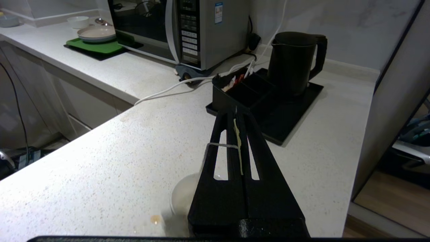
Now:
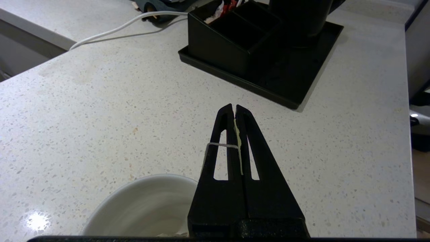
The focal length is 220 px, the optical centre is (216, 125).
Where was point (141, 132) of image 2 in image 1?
[183, 157]
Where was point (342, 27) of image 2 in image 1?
[322, 86]
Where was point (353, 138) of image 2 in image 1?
[317, 164]
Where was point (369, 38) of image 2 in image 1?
[344, 94]
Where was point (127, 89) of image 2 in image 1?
[174, 130]
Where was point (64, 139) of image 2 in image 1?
[140, 160]
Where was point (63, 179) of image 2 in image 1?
[142, 181]
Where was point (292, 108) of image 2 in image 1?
[278, 145]
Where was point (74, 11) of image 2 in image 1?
[135, 77]
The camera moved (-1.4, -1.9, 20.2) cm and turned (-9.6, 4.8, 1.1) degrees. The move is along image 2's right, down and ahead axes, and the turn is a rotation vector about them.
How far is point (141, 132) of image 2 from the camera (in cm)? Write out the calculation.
Same point in image 1: (183, 157)
Lens distortion: small
With the camera's turn undone = (183, 157) rotated by (9.6, -4.8, -1.1) degrees = (165, 121)
Disparity in x = 165 - 141 = 24 px
Pixels from centre = 165 - 216 = -51 px
Depth = (focal length * move right - pixels from centre * move ahead) / disparity = (220 * (-1.4) - (-51) * 20.2) / 24 = (-308 - (-1030.2)) / 24 = 722.2 / 24 = 30.1 cm
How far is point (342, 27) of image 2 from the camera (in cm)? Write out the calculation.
Same point in image 1: (322, 86)
Lens distortion: small
With the camera's turn undone = (322, 86) rotated by (9.6, -4.8, -1.1) degrees = (303, 47)
Disparity in x = 303 - 342 = -39 px
Pixels from centre = 303 - 216 = 87 px
Depth = (focal length * move right - pixels from centre * move ahead) / disparity = (220 * (-1.4) - 87 * 20.2) / (-39) = (-308 - 1757.4) / (-39) = -2065.4 / (-39) = 53.0 cm
